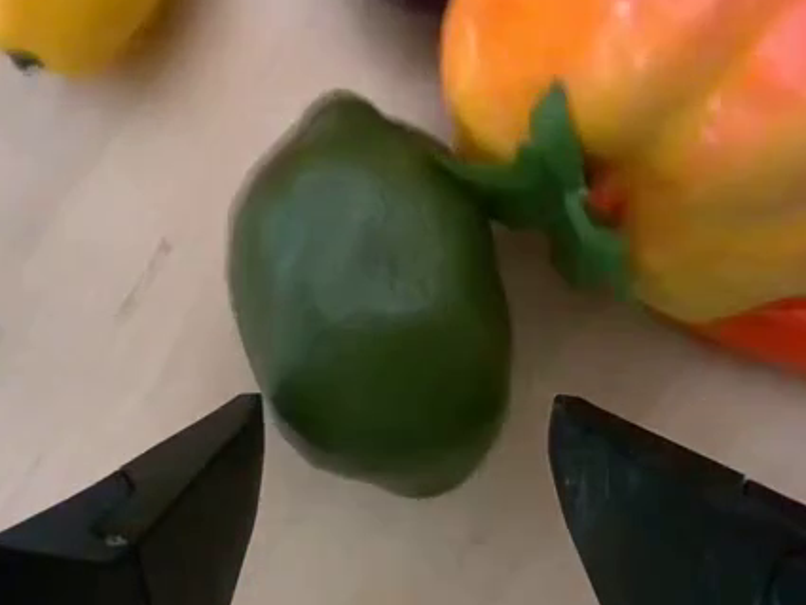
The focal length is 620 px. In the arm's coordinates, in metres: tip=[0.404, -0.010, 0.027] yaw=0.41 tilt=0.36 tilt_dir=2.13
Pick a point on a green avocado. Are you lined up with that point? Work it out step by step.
Green avocado: at (368, 319)
Going straight down, the gripper lands at: (388, 422)
Offset right in the image ≈ -0.004 m
Offset up in the image ≈ 0.018 m
Image right, in the arm's axes = (cos(yaw), sin(yaw)) = (cos(0.41), sin(0.41)) = (0.917, 0.399)
Image up, in the arm's axes = (-sin(yaw), cos(yaw)) = (-0.399, 0.917)
Move = offset right * image right + offset up * image up = -0.004 * (0.917, 0.399) + 0.018 * (-0.399, 0.917) = (-0.011, 0.015) m
Target = tip + move = (0.404, -0.010) + (-0.011, 0.015) = (0.393, 0.005) m
Distance to move = sqrt((-0.011)^2 + 0.015^2) = 0.019 m
Lined up (within 0.02 m)? 0.019 < 0.02, so yes
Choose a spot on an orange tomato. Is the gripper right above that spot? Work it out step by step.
Orange tomato: at (668, 120)
Going straight down, the gripper lands at: (388, 422)
Offset right in the image ≈ 0.036 m
Offset up in the image ≈ 0.044 m
Image right, in the arm's axes = (cos(yaw), sin(yaw)) = (cos(0.41), sin(0.41)) = (0.917, 0.399)
Image up, in the arm's axes = (-sin(yaw), cos(yaw)) = (-0.399, 0.917)
Move = offset right * image right + offset up * image up = 0.036 * (0.917, 0.399) + 0.044 * (-0.399, 0.917) = (0.015, 0.055) m
Target = tip + move = (0.404, -0.010) + (0.015, 0.055) = (0.419, 0.045) m
Distance to move = sqrt(0.015^2 + 0.055^2) = 0.057 m
Lined up (within 0.02 m)? 0.057 >= 0.02, so no
